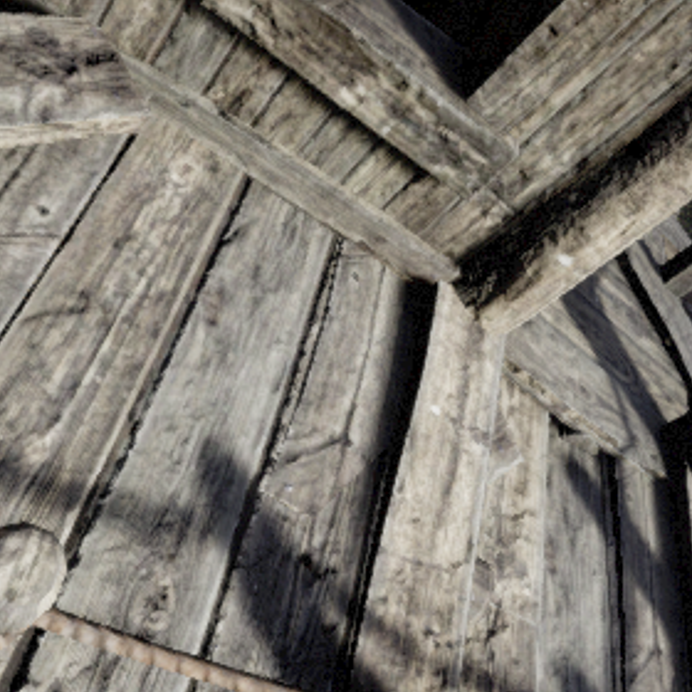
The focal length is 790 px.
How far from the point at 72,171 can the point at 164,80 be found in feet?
2.01

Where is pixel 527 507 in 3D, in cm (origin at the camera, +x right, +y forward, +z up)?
(93, 414, -78)

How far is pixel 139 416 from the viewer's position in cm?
277

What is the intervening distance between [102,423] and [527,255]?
1.98 m

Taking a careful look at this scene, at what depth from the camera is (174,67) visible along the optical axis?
3.16m

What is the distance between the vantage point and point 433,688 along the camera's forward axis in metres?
3.11

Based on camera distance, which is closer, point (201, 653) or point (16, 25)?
point (201, 653)

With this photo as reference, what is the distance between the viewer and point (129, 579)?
2569mm

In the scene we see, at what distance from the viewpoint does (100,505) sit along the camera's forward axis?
2.58 meters

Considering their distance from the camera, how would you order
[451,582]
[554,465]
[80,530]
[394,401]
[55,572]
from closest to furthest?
1. [55,572]
2. [80,530]
3. [451,582]
4. [394,401]
5. [554,465]

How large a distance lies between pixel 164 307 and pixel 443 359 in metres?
1.35

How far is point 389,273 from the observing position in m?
3.83

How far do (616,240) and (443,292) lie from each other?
86 centimetres

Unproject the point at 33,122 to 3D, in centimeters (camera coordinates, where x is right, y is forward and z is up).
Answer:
(-108, 270, 79)

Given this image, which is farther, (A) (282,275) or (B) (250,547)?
(A) (282,275)

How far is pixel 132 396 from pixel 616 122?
2.12 m

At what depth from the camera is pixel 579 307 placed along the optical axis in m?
5.10

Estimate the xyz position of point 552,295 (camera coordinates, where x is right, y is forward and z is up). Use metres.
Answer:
(0.98, 3.71, 0.26)

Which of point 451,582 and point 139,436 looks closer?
point 139,436

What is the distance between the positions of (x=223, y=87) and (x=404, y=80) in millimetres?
790

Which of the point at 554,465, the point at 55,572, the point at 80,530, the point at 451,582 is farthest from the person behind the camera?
the point at 554,465

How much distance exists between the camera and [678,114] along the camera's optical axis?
294 centimetres

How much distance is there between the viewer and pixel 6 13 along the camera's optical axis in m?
2.81
